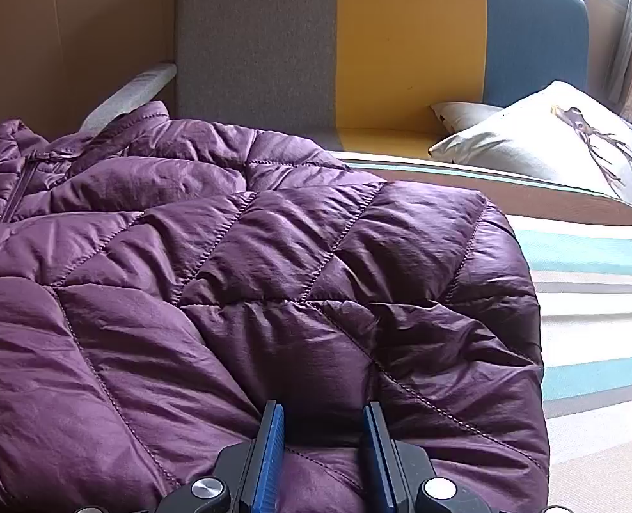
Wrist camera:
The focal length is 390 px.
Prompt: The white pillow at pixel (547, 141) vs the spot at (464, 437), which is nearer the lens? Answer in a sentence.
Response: Measured from the camera, the closer of the white pillow at pixel (547, 141) and the spot at (464, 437) is the spot at (464, 437).

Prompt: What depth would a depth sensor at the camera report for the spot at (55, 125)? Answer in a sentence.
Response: Along the camera's viewing axis, the spot at (55, 125) is 120.8 centimetres out.

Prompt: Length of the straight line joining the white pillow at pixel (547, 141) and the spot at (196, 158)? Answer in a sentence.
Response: The white pillow at pixel (547, 141) and the spot at (196, 158) sit about 57.9 centimetres from each other.

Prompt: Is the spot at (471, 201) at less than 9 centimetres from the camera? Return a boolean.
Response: False

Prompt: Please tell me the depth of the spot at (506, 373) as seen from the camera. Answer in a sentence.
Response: The estimated depth of the spot at (506, 373) from the camera is 11.3 centimetres.

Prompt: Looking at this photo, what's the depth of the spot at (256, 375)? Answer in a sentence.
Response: From the lens, the spot at (256, 375) is about 11.7 centimetres away.

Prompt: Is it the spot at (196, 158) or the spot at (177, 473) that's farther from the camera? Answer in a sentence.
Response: Seen from the camera, of the spot at (196, 158) and the spot at (177, 473) the further one is the spot at (196, 158).

